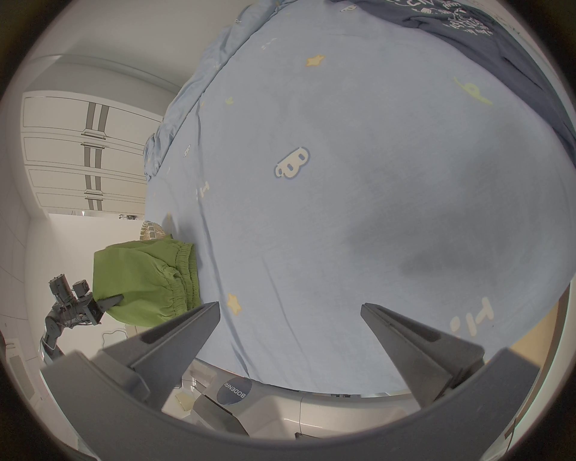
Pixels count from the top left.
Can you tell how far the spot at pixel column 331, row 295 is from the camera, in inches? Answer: 5.8
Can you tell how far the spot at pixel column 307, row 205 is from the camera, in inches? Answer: 6.7
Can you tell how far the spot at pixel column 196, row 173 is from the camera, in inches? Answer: 13.5
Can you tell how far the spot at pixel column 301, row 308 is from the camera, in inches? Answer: 6.5
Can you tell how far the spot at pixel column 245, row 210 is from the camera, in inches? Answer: 8.9
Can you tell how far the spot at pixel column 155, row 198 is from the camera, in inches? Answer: 26.3
